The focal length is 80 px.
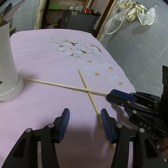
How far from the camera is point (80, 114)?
13.2cm

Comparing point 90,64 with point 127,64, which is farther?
point 127,64

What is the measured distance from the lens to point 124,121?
0.146 meters

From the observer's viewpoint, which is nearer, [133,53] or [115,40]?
[133,53]

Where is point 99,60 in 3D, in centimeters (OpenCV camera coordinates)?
(5.1, -7.9, 25.8)

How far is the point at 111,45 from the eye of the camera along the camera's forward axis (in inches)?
33.41

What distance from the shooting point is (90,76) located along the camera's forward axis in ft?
0.643

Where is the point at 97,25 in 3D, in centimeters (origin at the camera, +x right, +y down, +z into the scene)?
(19.2, -89.1, 94.9)

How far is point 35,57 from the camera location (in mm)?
188

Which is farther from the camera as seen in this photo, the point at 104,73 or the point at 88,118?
the point at 104,73

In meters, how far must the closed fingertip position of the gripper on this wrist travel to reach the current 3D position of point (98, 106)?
0.038

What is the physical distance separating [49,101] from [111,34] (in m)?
0.997

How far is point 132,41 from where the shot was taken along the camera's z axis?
22.73 inches

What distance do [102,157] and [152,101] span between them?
0.487 ft

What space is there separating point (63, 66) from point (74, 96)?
0.282 ft

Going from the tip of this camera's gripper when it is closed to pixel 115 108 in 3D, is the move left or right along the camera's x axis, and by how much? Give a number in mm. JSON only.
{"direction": "right", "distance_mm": 68}

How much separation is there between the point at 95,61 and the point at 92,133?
202 millimetres

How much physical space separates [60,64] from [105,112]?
0.159 metres

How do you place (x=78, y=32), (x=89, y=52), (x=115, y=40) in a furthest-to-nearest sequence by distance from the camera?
(x=115, y=40)
(x=78, y=32)
(x=89, y=52)

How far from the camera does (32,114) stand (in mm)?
106

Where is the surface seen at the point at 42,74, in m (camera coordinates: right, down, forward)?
(-0.094, -0.022, 0.160)

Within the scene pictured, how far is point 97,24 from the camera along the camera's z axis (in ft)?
3.072

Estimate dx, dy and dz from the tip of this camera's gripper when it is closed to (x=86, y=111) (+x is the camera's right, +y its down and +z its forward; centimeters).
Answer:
(0.3, 0.6, 1.1)

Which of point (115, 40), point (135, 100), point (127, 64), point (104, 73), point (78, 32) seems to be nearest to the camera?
point (135, 100)

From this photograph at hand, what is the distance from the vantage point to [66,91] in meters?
0.151

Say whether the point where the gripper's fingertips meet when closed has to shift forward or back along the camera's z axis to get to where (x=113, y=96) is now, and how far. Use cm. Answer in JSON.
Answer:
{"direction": "forward", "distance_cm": 2.3}

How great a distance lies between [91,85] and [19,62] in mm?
206
